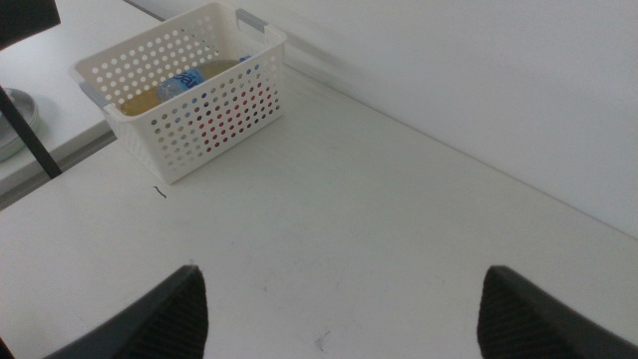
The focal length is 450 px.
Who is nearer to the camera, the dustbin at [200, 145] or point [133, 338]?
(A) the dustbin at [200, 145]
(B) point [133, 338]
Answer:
(B)
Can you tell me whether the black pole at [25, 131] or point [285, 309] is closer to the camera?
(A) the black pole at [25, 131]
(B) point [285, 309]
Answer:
(B)
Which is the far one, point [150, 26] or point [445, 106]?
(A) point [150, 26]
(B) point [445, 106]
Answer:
(A)
